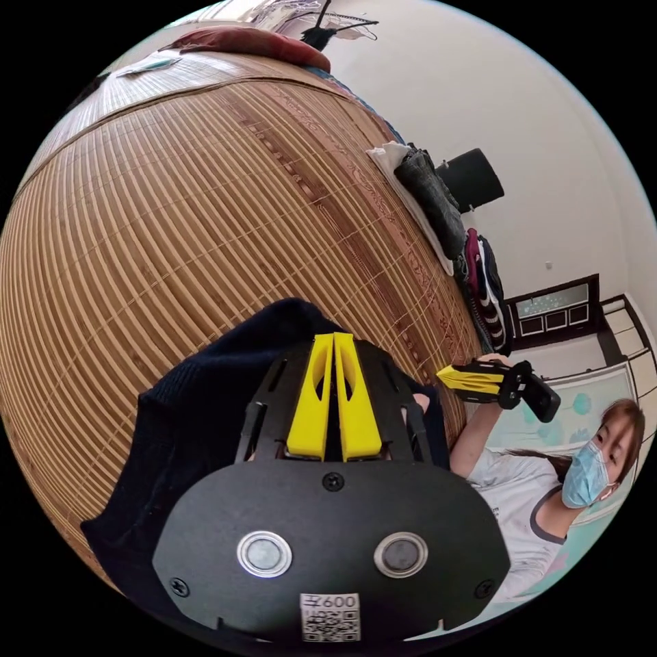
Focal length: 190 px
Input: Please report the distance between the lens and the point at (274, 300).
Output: 21.3 cm.
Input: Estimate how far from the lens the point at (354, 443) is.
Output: 6.3 cm.
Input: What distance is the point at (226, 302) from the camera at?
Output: 17.9 cm.
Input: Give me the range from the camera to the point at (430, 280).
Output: 39.8 cm.
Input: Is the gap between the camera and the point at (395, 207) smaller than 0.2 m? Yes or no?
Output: No.
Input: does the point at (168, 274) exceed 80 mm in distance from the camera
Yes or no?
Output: Yes.
